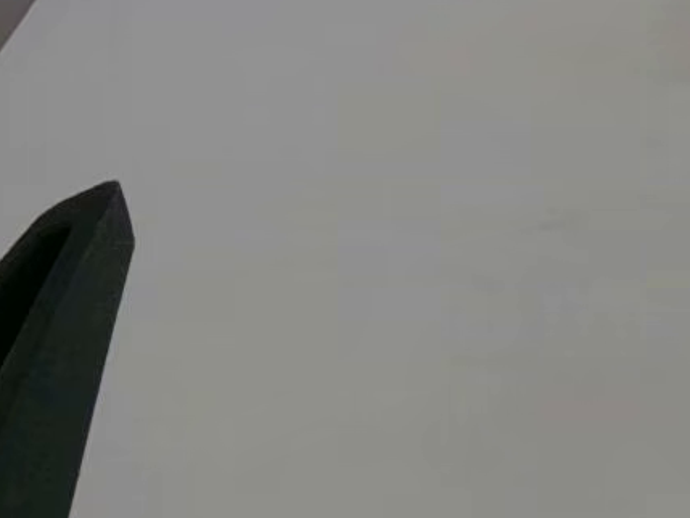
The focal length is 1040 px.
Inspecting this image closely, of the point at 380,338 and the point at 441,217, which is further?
the point at 441,217

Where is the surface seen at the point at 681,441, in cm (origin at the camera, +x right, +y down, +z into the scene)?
(8.4, 4.5, 25.0)

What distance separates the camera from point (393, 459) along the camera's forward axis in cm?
27.2

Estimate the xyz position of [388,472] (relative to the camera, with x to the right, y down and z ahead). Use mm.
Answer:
(12, 55, 270)

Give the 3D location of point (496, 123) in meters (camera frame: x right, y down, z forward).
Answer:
(0.058, -0.052, 0.390)

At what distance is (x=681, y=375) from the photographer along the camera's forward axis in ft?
0.877

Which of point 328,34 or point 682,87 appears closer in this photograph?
point 682,87

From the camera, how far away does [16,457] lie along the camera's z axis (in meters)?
0.089

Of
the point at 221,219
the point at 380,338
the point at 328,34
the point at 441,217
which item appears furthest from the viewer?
the point at 328,34

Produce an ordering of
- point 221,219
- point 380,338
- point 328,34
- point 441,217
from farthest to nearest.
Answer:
point 328,34
point 221,219
point 441,217
point 380,338

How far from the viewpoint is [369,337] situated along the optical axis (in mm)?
314

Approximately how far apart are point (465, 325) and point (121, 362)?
0.111 m

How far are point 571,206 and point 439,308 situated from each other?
2.37 inches

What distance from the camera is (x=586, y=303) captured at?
0.981 ft

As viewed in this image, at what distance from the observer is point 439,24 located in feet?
1.535

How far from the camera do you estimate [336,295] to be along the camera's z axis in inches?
13.14

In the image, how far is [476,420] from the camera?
0.903 feet

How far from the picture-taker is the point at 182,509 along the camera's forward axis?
28.0cm

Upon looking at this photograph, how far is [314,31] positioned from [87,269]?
1.316ft

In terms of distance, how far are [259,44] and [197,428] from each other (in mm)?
249

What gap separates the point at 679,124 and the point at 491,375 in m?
0.131

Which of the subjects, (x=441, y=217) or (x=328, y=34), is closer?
(x=441, y=217)

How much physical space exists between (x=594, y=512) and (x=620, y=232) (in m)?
0.108
